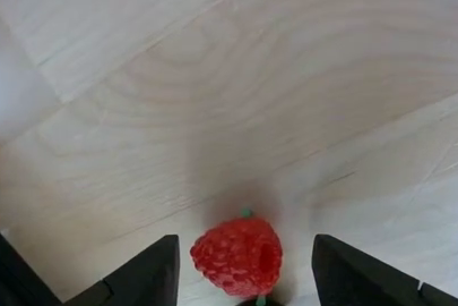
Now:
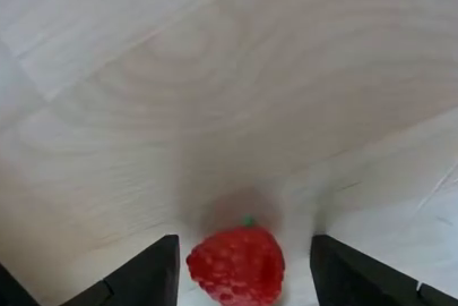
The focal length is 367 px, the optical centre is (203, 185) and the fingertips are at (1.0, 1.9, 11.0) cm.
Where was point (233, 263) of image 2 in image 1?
[232, 252]
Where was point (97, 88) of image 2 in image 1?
[110, 91]
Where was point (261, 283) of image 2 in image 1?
[260, 270]
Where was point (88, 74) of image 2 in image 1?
[101, 78]
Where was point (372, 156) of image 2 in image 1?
[364, 148]
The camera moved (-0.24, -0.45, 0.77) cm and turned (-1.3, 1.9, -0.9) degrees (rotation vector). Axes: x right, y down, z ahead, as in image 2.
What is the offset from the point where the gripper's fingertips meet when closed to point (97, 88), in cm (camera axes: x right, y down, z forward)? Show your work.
Match in image 1: (110, 91)
Lens distortion: small
With the camera's turn undone = (110, 91) rotated by (1.3, -1.9, 0.9) degrees = (98, 80)
Shift in y = 80 - 88 = -8 px, too small to triangulate
Estimated depth ≈ 9.5 cm
Right of the camera = (x - centre x) × depth / focal length = (97 - 203) × 9.5 / 367 = -2.7 cm
Down from the camera = (y - centre y) × depth / focal length = (88 - 185) × 9.5 / 367 = -2.5 cm
Offset = (right, down, depth) - fingertips = (-2.7, -2.5, 9.5) - (1.0, 1.9, 11.0) = (-3.7, -4.4, -1.5) cm
Would closing now pinch that exact spot? no
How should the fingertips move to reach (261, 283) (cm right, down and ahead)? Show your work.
Match in image 1: (260, 270)
Lens distortion: small
With the camera's turn undone = (260, 270) rotated by (1.3, -1.9, 0.9) degrees = (246, 262)
Shift in y = 262 - 283 = -21 px
Pixels from centre = 262 - 185 = 77 px
Depth = (focal length × move down - pixels from centre × move ahead) / shift = (367 × (-0.45) - 77 × 0.77) / (-21) = (-165.15 - 59.29) / (-21) = -224.44 / (-21) = 10.7 cm
Right of the camera = (x - centre x) × depth / focal length = (261 - 203) × 10.7 / 367 = 1.7 cm
Down from the camera = (y - centre y) × depth / focal length = (283 - 185) × 10.7 / 367 = 2.9 cm
Offset = (right, down, depth) - fingertips = (1.7, 2.9, 10.7) - (1.0, 1.9, 11.0) = (0.7, 1.0, -0.3) cm
Would closing now pinch that exact spot? yes
